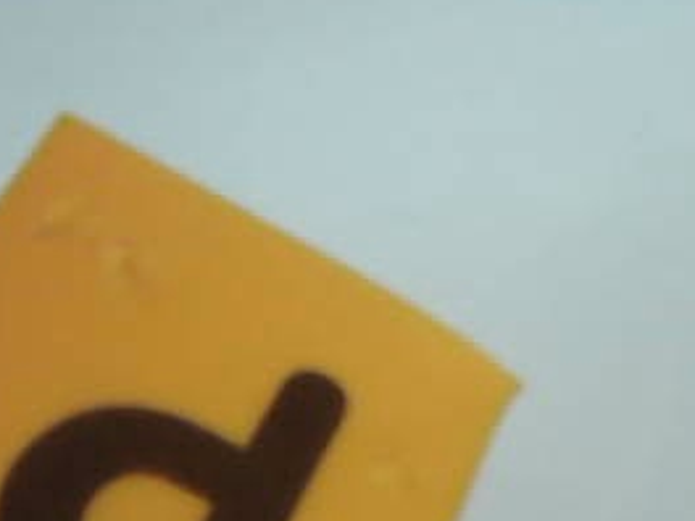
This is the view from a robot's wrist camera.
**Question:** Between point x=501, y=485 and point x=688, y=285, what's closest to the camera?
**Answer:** point x=501, y=485

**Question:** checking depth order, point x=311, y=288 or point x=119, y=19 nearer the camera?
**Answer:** point x=311, y=288

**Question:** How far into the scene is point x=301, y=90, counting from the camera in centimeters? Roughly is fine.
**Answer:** 25 cm

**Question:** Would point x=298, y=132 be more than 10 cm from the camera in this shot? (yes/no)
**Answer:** yes

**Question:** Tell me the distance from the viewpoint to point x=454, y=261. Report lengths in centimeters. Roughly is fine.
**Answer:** 25 cm

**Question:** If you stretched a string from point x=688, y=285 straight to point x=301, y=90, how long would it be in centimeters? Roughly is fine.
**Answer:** 9 cm

